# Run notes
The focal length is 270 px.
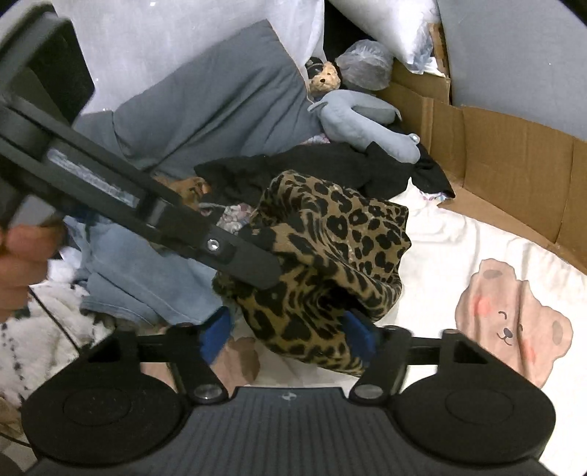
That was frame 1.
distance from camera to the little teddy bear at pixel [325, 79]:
0.614 m
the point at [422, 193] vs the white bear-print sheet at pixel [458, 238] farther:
the point at [422, 193]
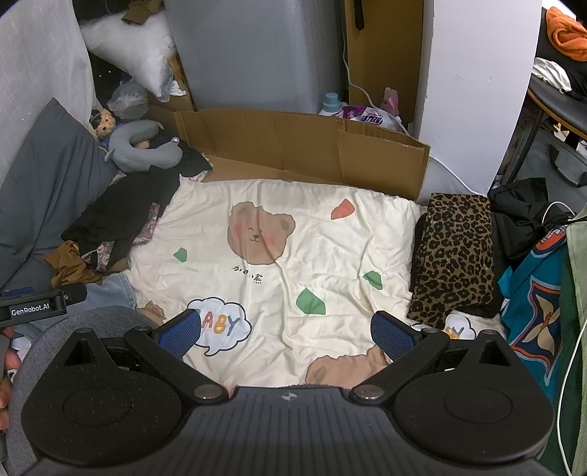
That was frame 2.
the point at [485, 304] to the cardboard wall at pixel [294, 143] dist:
0.687 m
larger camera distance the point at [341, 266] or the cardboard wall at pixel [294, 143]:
the cardboard wall at pixel [294, 143]
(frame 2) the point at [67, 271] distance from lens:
0.576 m
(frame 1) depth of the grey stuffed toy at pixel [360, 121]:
0.534 m
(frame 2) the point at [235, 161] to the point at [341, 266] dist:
0.606 m
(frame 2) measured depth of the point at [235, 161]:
0.985 m
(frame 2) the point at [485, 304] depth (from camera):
0.485 m
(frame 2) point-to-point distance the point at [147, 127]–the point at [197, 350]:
0.850 m
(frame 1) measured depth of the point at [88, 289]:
0.360 m
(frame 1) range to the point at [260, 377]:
0.322 m
